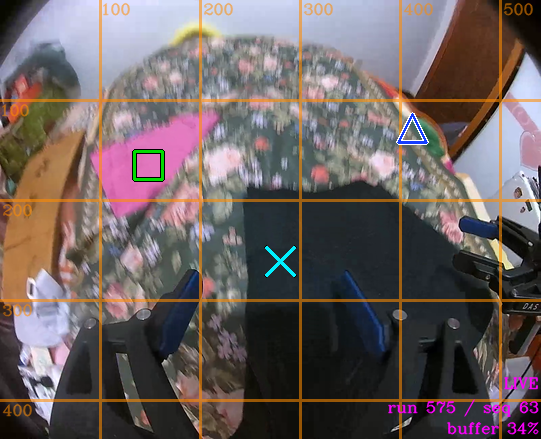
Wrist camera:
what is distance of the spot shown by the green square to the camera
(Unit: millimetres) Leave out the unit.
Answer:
311
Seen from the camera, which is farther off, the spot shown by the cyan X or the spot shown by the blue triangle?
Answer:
spot shown by the blue triangle
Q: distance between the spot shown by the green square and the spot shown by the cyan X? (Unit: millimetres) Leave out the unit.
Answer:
294
